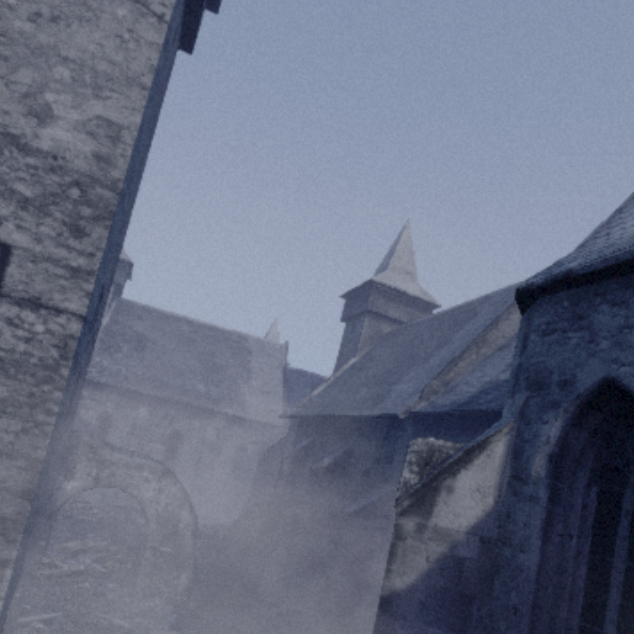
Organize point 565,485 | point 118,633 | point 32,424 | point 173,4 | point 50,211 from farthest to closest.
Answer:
point 118,633 → point 173,4 → point 50,211 → point 32,424 → point 565,485

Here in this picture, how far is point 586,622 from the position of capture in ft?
16.6

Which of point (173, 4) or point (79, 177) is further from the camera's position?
point (173, 4)

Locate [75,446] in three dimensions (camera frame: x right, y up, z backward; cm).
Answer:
(-732, -401, -1685)

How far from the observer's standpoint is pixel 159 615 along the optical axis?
14.8 meters

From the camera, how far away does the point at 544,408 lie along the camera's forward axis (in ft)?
19.2

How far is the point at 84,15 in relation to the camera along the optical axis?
1026cm

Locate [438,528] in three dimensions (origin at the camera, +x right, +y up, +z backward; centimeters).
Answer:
(134, -235, -600)

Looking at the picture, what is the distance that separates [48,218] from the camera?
9.48m

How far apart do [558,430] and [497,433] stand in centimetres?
68

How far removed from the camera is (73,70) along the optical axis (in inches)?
395

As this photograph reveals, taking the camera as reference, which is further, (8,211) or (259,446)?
(259,446)

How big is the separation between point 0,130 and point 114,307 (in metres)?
31.0

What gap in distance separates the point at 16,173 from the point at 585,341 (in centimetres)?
869

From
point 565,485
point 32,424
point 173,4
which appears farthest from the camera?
point 173,4

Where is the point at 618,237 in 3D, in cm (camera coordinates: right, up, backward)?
(316, 77, -616)

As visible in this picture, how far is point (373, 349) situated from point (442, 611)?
24.5 metres

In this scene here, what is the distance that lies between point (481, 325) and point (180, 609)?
44.1ft

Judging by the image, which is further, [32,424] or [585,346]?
[32,424]

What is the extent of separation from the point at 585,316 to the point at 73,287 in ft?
24.8

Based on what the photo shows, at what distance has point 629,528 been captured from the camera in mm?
5044

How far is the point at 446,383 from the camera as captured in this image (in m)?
17.7

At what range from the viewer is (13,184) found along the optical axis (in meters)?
9.40
